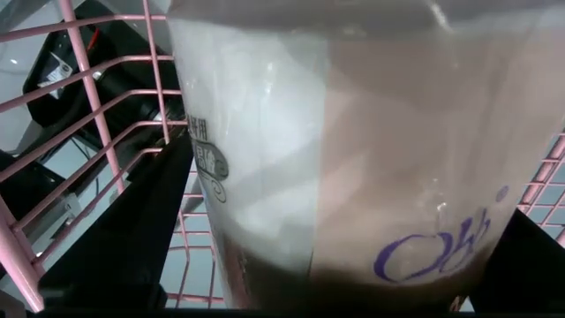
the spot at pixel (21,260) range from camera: 0.11m.
